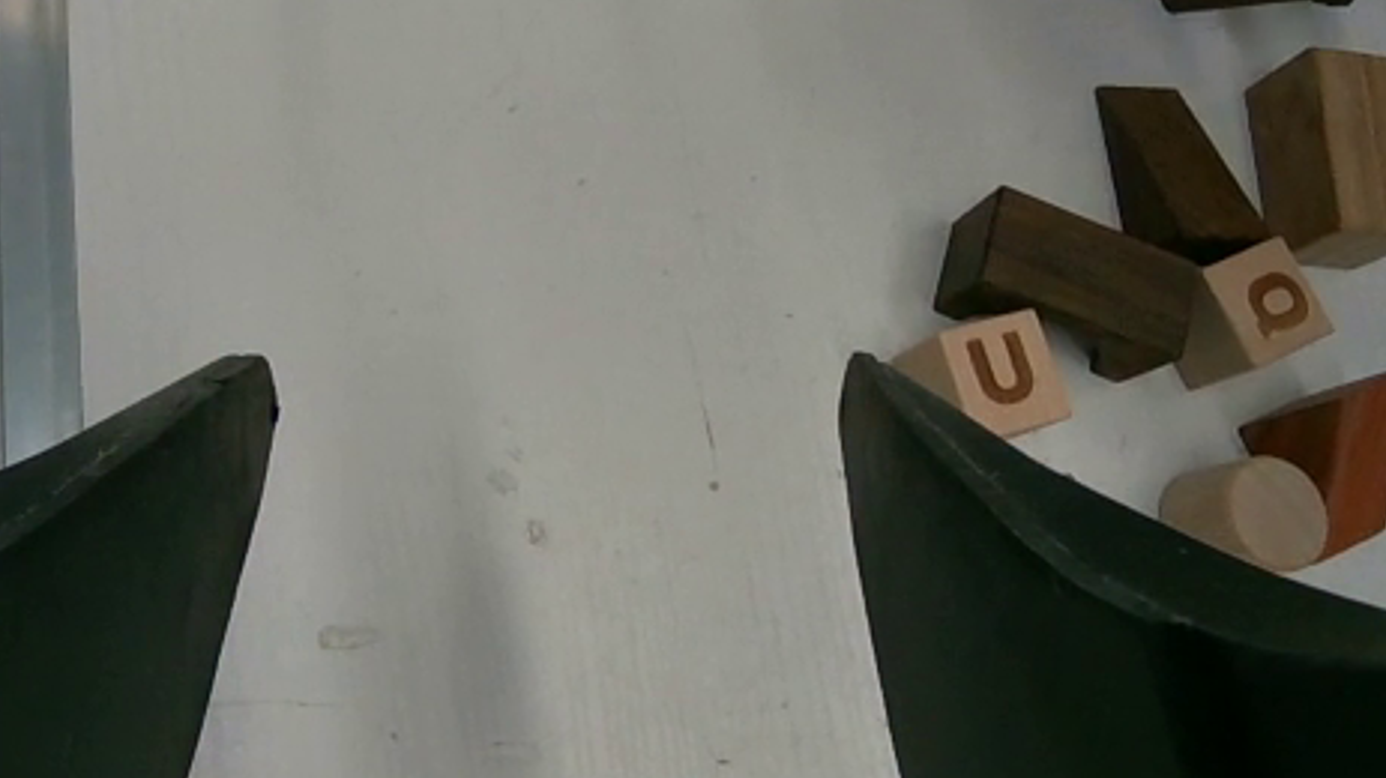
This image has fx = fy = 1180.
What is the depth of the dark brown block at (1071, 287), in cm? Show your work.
Real size ≈ 6.5 cm
Opposite edges: (951, 241), (1186, 332)
Apparent size = √((1186 − 951)² + (332 − 241)²) = 252 px
Distance from the camera = focal length × real size / apparent size = 1180 × 6.5 / 252 = 30.4 cm
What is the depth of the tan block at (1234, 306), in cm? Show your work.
Real size ≈ 3.0 cm
Opposite edges: (1213, 265), (1264, 366)
Apparent size = √((1264 − 1213)² + (366 − 265)²) = 113 px
Distance from the camera = focal length × real size / apparent size = 1180 × 3.0 / 113 = 31.3 cm
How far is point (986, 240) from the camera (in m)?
0.31
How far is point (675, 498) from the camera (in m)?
0.30
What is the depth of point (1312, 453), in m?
0.31
